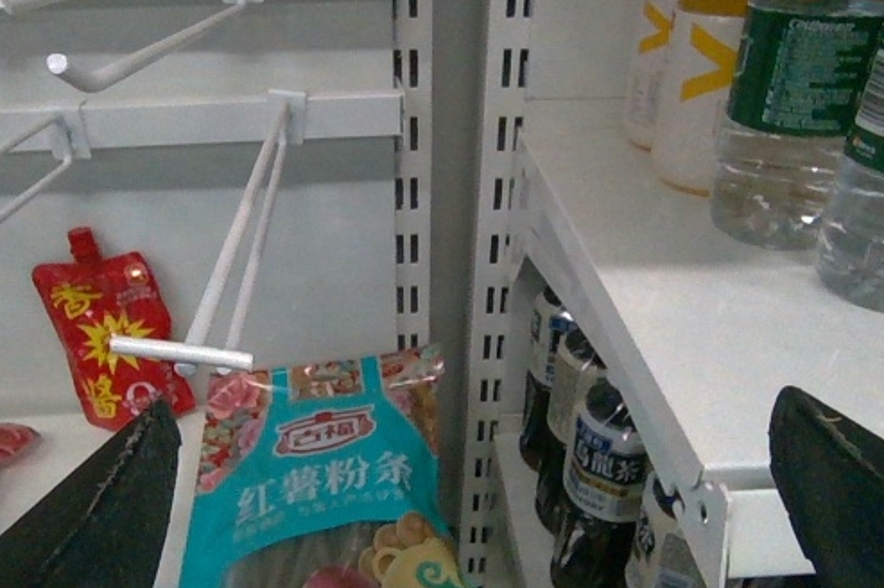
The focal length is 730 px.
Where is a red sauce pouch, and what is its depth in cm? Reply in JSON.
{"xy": [95, 296], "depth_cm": 56.0}
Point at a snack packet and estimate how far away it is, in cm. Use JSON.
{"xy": [323, 578], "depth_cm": 42.1}
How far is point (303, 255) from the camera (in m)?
0.582
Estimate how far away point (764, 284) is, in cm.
34.0
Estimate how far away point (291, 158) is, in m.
0.535
